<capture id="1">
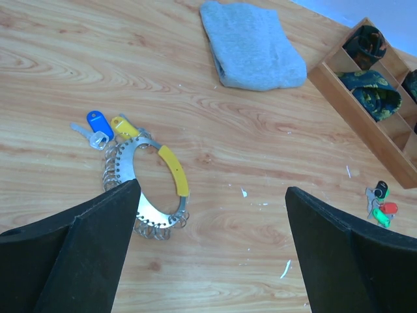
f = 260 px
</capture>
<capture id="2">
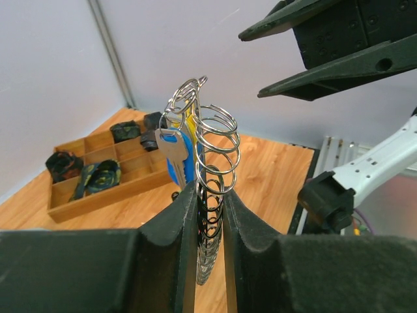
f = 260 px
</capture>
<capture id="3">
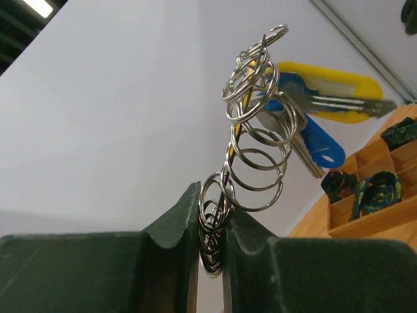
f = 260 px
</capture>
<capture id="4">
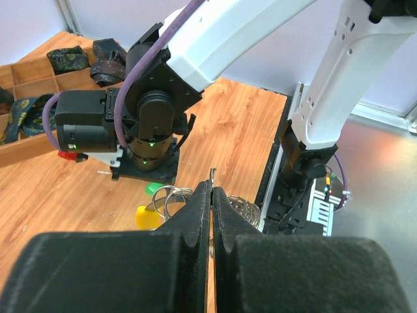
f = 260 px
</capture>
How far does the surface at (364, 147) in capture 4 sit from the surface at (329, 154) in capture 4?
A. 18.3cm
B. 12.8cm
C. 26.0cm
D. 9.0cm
C.
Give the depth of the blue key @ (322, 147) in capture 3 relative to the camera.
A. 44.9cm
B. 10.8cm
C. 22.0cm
B.
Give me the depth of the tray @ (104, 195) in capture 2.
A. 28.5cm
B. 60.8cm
B.
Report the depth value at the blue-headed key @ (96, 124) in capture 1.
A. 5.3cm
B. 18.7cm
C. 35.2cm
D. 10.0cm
C.
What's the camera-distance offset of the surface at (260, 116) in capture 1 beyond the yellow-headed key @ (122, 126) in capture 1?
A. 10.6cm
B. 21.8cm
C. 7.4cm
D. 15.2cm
A.
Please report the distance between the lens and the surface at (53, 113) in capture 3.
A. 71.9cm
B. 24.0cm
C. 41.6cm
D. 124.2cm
A.
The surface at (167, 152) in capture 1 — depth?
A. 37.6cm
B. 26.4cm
A.
